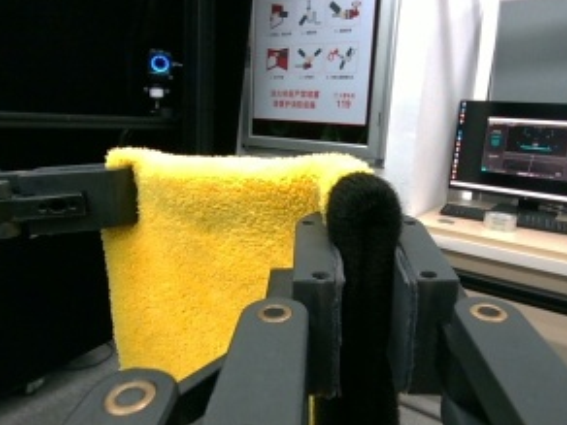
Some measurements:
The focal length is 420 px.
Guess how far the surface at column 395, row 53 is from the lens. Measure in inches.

52.6in

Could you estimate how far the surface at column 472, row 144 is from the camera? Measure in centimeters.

161.3cm

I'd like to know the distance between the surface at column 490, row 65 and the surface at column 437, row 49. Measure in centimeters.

52.4cm

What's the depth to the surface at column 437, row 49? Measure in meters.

1.355m

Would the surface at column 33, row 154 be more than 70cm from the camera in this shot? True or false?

true

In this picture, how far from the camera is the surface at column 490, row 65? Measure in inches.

67.7in

